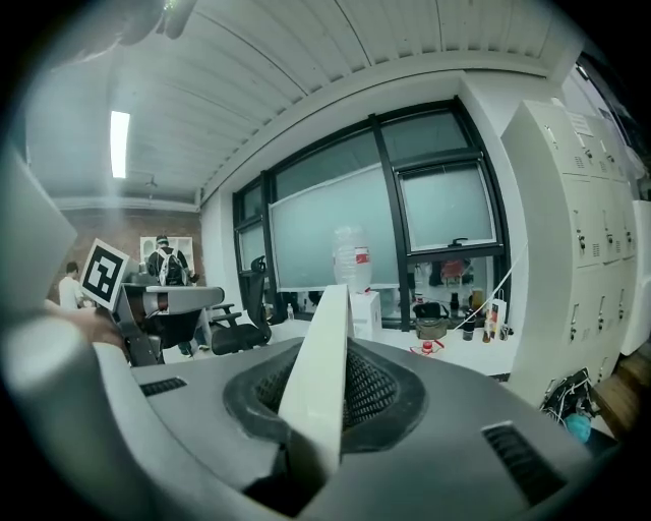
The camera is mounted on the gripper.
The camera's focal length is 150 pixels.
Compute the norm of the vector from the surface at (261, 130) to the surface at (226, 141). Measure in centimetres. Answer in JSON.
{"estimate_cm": 57}
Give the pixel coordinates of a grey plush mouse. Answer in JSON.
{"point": null}
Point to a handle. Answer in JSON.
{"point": [320, 367]}
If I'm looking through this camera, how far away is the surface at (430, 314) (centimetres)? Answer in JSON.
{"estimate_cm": 137}
